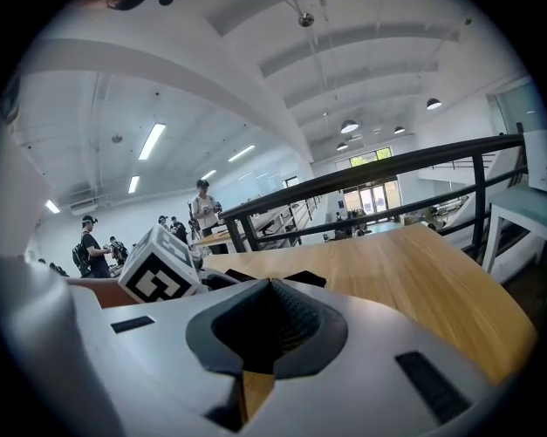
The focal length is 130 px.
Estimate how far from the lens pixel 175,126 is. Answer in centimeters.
approx. 251.5 cm
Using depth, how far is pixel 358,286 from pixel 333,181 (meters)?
approx. 0.410 m
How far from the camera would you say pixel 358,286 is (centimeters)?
approx. 25.1 cm
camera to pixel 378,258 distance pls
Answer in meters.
approx. 0.305 m
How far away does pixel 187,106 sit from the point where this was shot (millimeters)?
approx. 2125 mm
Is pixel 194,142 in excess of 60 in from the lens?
yes
